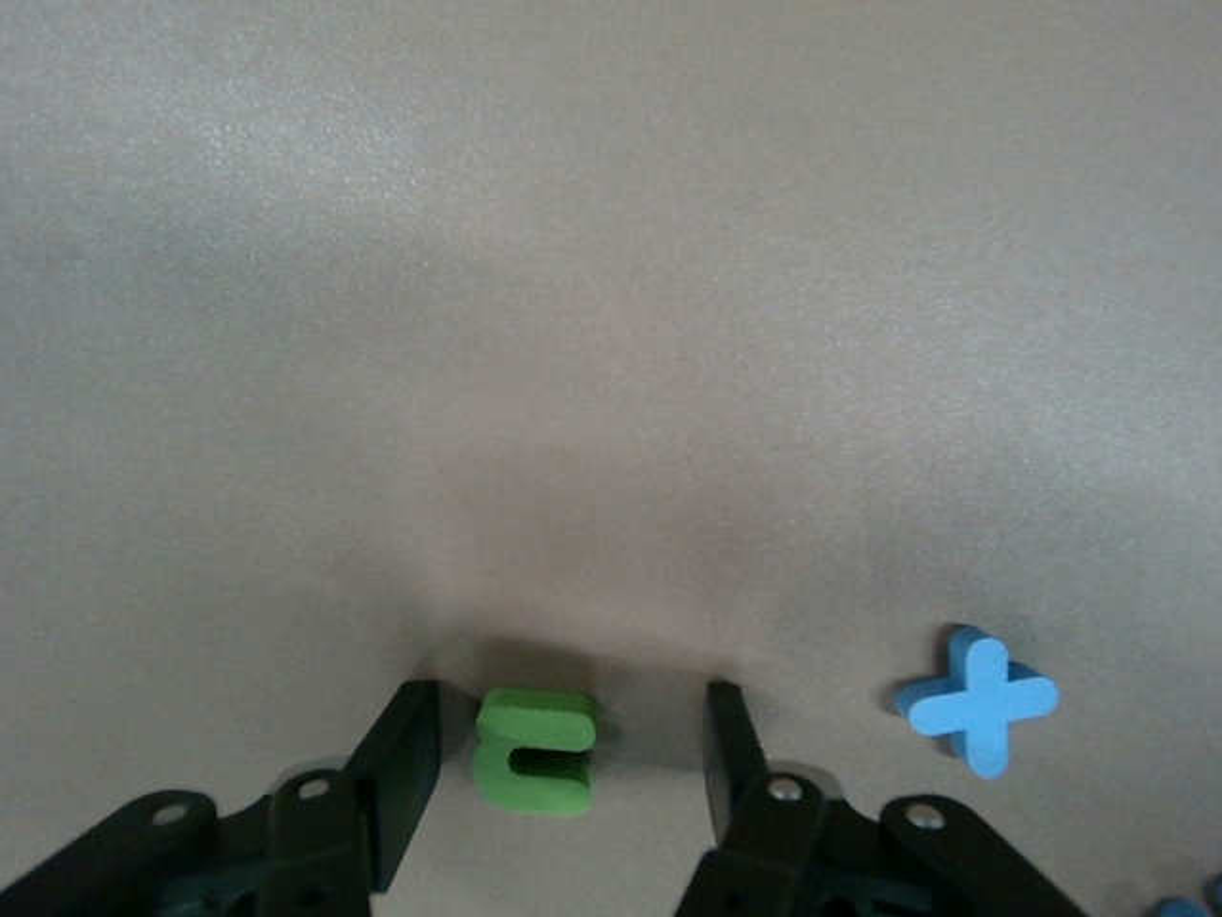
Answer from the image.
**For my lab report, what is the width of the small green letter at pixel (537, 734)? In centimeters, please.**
Approximately 2.3 centimeters.

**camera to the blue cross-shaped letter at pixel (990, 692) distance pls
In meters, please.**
I'd estimate 0.146 meters.

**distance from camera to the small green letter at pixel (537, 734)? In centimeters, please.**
14.6 centimeters.

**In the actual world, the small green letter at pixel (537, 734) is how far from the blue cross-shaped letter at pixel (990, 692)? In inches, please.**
Estimated: 3.5 inches.

